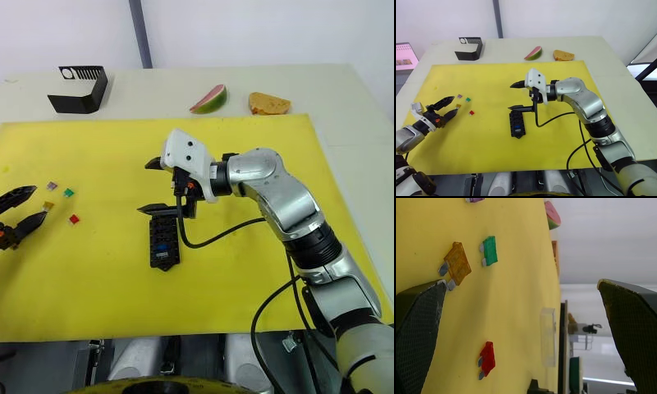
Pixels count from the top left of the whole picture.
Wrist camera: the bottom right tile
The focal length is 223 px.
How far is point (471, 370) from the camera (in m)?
0.127
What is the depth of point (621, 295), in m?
0.081
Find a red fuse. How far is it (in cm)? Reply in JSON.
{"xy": [486, 358], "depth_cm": 14.2}
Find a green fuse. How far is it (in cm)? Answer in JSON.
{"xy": [489, 250], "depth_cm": 14.9}
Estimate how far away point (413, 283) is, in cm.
8.4
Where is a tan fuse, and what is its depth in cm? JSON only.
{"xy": [456, 263], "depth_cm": 11.2}
